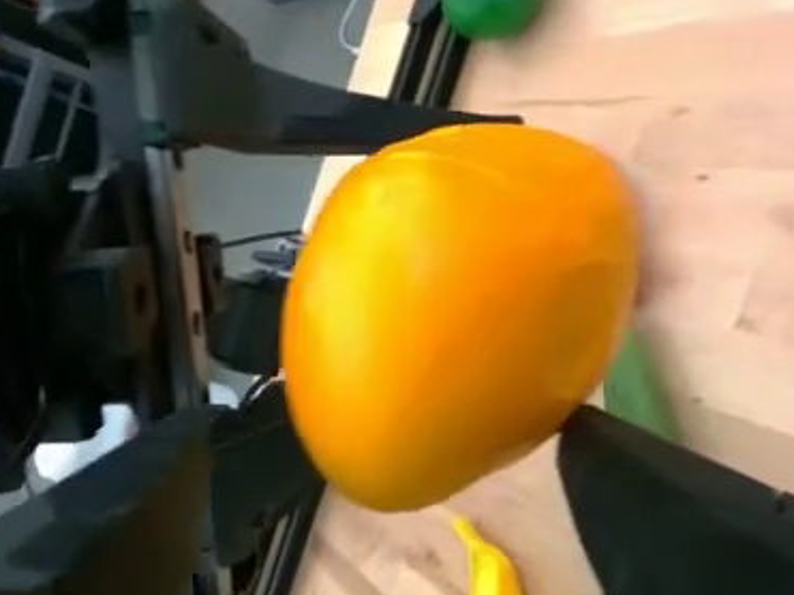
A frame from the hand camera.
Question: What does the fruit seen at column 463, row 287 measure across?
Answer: 56mm

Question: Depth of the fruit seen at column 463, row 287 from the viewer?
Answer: 86mm

